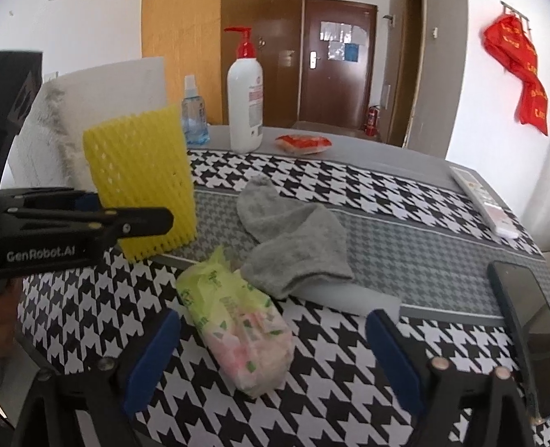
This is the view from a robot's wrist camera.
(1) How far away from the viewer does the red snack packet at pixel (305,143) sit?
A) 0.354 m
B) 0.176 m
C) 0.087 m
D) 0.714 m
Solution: A
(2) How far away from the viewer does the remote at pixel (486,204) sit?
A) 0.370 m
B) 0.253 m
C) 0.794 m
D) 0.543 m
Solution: B
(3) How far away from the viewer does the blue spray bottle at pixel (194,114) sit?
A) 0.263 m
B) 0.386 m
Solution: B
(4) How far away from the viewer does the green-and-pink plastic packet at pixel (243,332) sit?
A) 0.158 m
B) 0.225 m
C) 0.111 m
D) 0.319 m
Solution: C
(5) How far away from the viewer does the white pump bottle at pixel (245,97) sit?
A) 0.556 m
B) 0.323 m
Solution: B
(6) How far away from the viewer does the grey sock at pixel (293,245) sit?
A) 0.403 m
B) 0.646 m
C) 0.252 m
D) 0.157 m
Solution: D
